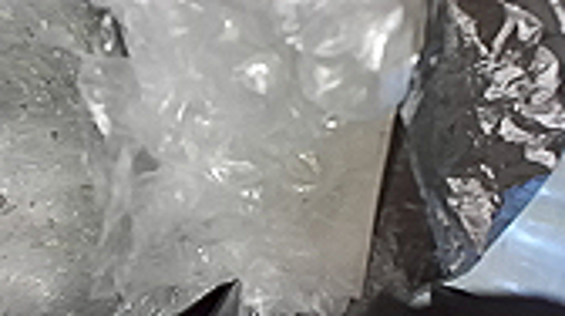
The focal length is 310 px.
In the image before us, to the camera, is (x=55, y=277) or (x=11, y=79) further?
(x=55, y=277)

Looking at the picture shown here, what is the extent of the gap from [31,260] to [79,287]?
0.042 m

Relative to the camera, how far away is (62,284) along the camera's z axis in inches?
9.43

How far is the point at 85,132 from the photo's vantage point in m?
0.224

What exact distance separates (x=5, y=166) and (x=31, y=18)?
0.324ft

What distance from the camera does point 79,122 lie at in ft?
0.723

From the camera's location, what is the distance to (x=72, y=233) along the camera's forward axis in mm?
235

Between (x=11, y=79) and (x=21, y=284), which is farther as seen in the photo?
(x=21, y=284)

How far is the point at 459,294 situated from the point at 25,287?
284 mm

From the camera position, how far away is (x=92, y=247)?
0.244 metres

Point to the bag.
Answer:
(253, 169)

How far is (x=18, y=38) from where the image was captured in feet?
0.633

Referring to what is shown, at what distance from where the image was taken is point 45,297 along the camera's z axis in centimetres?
23.5

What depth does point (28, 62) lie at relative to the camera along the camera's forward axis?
0.199 metres

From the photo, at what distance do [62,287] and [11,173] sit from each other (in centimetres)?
9.8

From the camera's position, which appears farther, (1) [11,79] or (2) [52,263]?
(2) [52,263]

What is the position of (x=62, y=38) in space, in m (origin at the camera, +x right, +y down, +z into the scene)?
(-0.148, -0.080, 0.205)

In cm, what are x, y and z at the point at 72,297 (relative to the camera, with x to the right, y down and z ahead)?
(-16.9, 11.3, 24.6)
